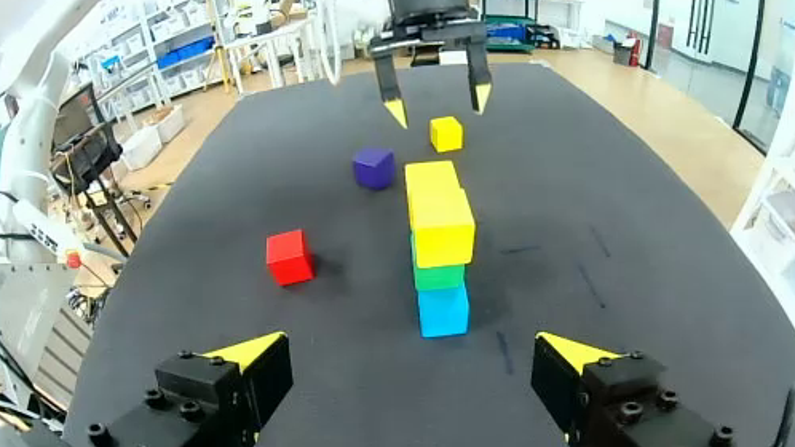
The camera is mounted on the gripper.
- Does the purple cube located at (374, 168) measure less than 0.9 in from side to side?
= No
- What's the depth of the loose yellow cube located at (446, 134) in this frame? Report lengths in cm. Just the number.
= 38.2
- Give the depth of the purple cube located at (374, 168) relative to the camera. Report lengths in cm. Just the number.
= 32.4
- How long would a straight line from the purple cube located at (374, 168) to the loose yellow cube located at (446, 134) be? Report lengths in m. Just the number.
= 0.105
